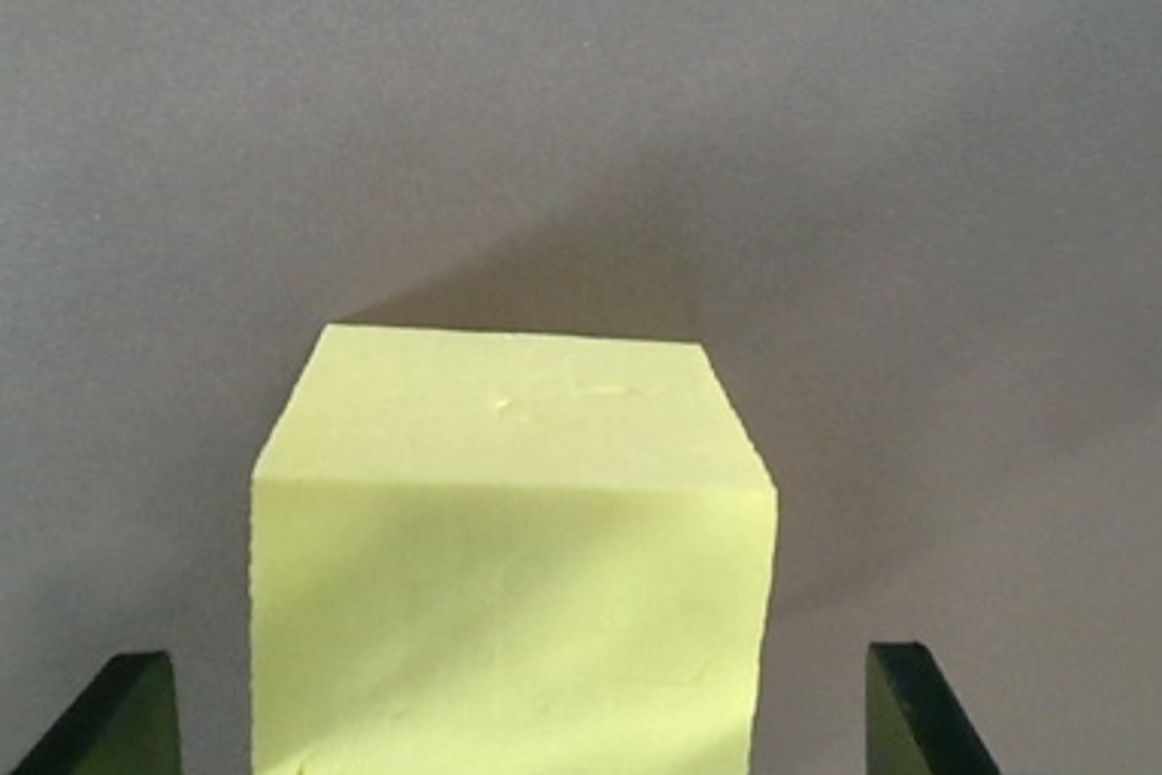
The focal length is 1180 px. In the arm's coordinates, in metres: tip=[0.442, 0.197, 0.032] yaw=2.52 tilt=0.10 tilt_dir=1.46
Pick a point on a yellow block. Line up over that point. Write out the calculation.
Yellow block: pixel (512, 613)
Where the gripper would land: (523, 667)
Offset right in the picture ≈ -0.001 m
Offset up in the picture ≈ 0.019 m
Picture right, in the arm's axes = (cos(yaw), sin(yaw)) = (cos(2.52), sin(2.52)) = (-0.813, 0.582)
Picture up, in the arm's axes = (-sin(yaw), cos(yaw)) = (-0.582, -0.813)
Move = offset right * picture right + offset up * picture up = -0.001 * (-0.813, 0.582) + 0.019 * (-0.582, -0.813) = (-0.010, -0.016) m
New position = tip + move = (0.442, 0.197) + (-0.010, -0.016) = (0.432, 0.181) m
Distance to move = sqrt((-0.010)^2 + (-0.016)^2) = 0.019 m
Lined up before the move (within 0.02 m)? 0.019 < 0.02, so yes
